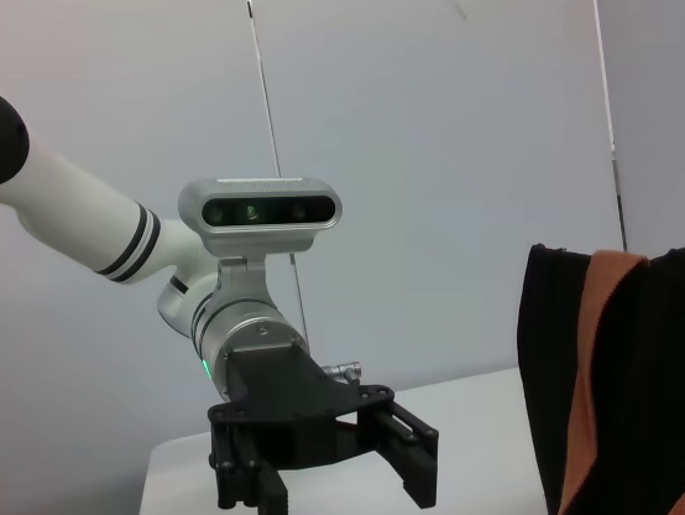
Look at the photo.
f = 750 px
Q: distance camera the point at [658, 372]
[meters] Return JSON.
A: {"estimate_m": 0.299}
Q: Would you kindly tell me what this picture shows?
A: It shows a robot arm with a gripper and a mounted camera in front of pale panels, beside a dark item with an orange-brown stripe.
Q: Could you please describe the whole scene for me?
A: A robot arm reaches in from the left, with a camera mounted above its dark two-fingered gripper. Behind it are plain pale panels and a light-coloured surface. On the right is a dark fabric-like item with an orange-brown stripe.
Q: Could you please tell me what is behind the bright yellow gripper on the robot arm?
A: The gripper is actually black; pale panels are behind it.
